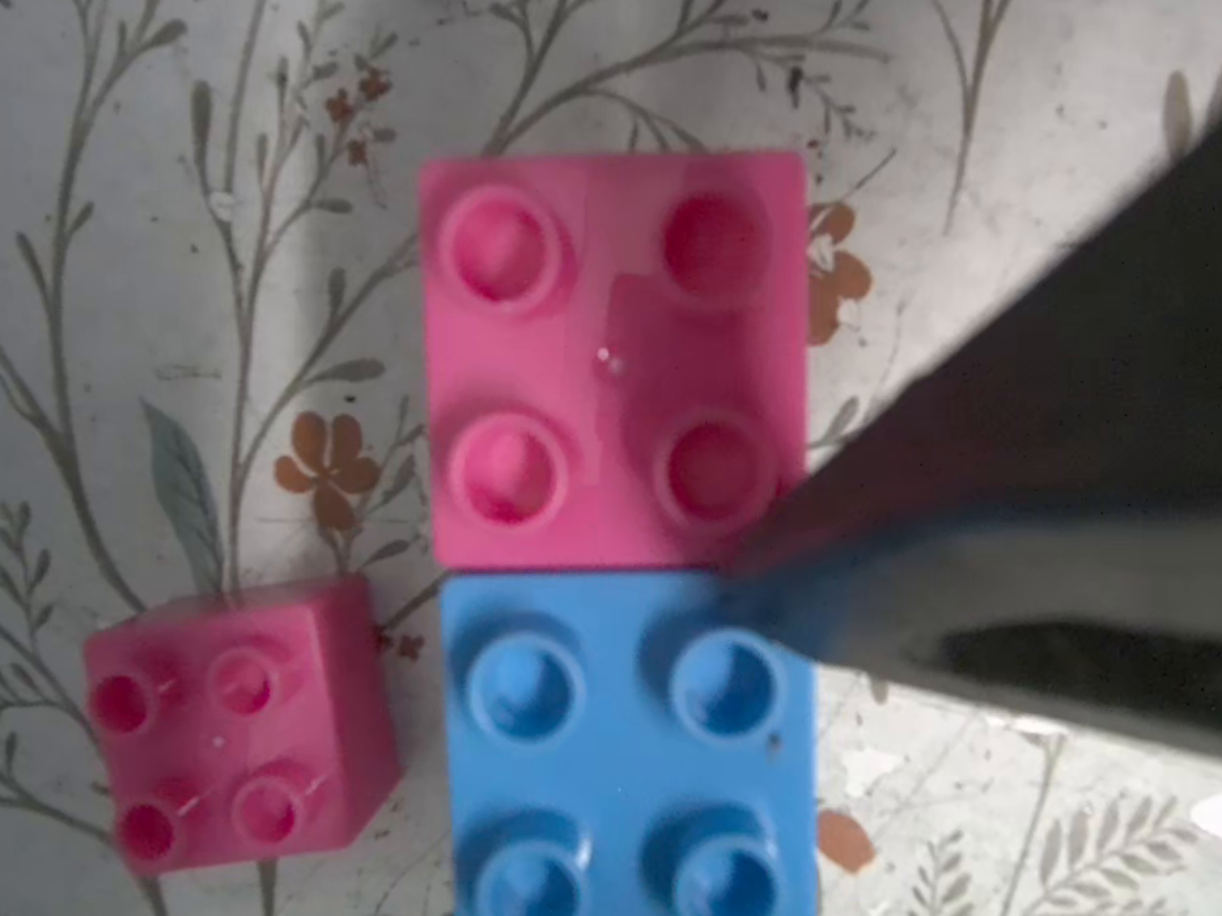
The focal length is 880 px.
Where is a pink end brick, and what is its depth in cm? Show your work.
Position in the image: (607, 272)
Opposite edges: (428, 367), (804, 357)
Span in pixels = √((804 - 428)² + (367 - 357)²) = 376 px
True span ≈ 3.0 cm
Depth = focal length × true span / span in pixels = 880 × 3.0 / 376 = 7.0 cm
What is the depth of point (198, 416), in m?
0.13
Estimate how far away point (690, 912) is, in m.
0.07
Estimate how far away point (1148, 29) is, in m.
0.12
